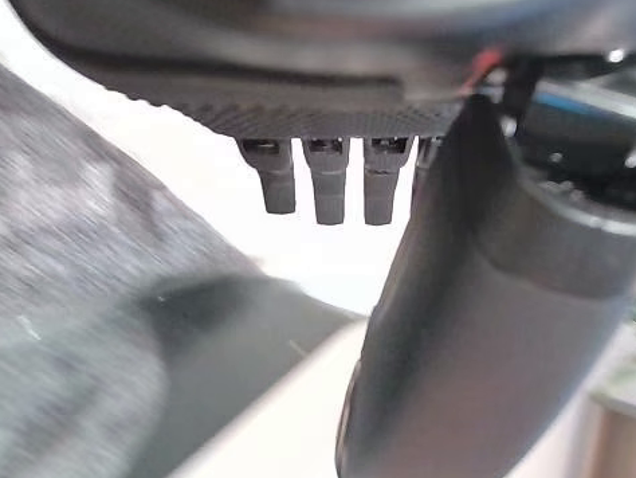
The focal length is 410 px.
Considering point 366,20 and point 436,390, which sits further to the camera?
point 436,390

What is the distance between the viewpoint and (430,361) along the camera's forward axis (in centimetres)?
7.5

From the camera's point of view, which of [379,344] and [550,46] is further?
[379,344]

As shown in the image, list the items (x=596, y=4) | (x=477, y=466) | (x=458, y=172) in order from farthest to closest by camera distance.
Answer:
(x=477, y=466) → (x=458, y=172) → (x=596, y=4)

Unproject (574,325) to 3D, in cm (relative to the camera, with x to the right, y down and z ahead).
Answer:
(3.8, 1.3, 5.6)

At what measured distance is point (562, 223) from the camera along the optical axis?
4.6 cm

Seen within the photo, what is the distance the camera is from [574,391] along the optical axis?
2.78 inches

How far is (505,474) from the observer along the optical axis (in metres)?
0.091

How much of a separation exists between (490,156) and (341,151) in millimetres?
61

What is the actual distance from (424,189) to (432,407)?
0.045 m

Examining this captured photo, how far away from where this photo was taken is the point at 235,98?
0.068 meters

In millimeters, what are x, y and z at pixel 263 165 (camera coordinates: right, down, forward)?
(-16, -22, 125)

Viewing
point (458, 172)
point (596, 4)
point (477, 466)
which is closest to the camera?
point (596, 4)

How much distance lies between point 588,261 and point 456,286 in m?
0.019

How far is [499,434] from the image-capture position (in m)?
0.079

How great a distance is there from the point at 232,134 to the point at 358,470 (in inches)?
3.57

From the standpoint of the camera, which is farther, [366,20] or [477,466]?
[477,466]

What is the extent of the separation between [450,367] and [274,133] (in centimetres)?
5.7

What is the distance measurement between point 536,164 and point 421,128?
0.027 meters

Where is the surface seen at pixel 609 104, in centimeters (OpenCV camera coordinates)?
(3.6, -1.7, 4.6)

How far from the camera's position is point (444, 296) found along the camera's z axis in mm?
66

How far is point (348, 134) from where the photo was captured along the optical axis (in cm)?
8.2

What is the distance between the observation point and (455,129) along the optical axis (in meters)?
0.063
